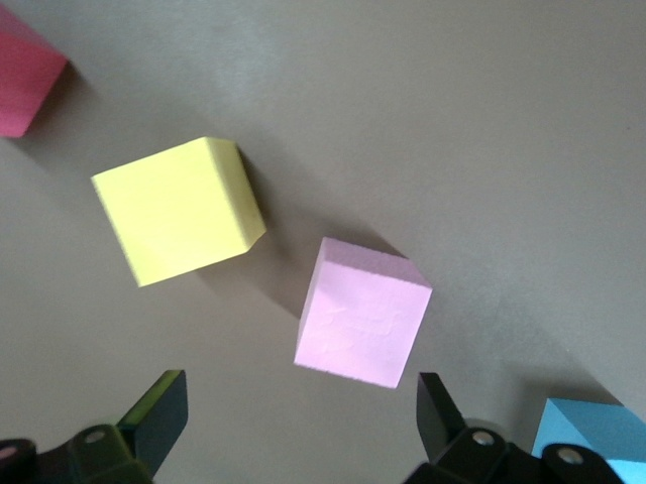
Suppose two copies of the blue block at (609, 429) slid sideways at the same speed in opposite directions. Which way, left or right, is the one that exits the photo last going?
Left
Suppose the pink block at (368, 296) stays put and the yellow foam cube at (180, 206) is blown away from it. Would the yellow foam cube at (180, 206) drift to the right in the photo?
No
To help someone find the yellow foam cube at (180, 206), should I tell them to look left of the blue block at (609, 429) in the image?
Yes
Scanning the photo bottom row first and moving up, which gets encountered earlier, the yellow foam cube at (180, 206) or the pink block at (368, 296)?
The pink block
